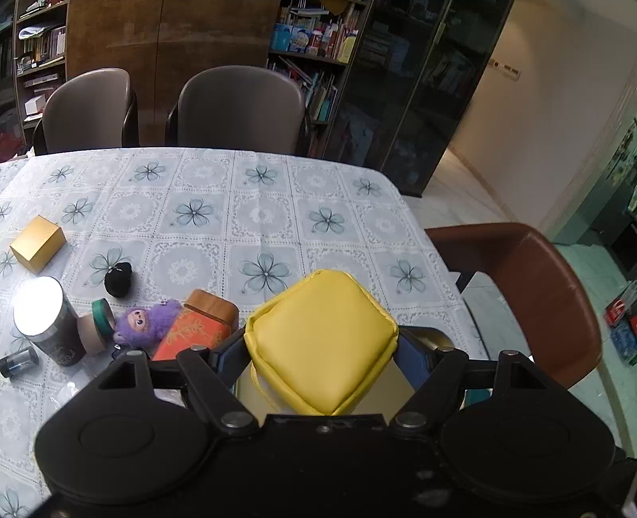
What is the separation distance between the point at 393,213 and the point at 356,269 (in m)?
0.211

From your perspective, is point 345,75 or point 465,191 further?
point 465,191

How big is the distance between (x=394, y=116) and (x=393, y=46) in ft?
1.601

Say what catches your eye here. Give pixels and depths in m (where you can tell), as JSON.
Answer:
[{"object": "yellow soft cube", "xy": [320, 343], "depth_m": 0.124}, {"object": "tape roll", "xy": [91, 327], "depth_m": 0.262}, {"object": "purple plush toy", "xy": [147, 323], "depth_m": 0.304}, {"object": "shiny lid", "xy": [43, 319]}, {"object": "gold box", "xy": [37, 244]}, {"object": "floral tablecloth", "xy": [258, 207], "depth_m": 0.540}]

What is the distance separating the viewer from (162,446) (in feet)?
0.148

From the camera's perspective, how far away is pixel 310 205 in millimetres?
585

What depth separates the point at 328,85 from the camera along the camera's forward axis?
1.532 meters

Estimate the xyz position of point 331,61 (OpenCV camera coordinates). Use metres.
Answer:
(0.034, -1.108, 1.371)

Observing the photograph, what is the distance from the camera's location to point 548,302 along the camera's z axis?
0.685 meters

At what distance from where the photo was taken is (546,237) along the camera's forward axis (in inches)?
85.86

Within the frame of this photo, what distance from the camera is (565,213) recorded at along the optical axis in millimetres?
1957

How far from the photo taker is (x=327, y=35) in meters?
1.282

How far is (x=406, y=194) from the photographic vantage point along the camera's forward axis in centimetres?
221.3

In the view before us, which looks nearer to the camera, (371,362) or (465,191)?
(371,362)

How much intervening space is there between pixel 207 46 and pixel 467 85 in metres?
1.620

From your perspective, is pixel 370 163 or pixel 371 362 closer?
pixel 371 362

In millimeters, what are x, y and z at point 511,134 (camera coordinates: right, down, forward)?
(1872, -1284, 2363)

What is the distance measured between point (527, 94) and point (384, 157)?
1809 mm
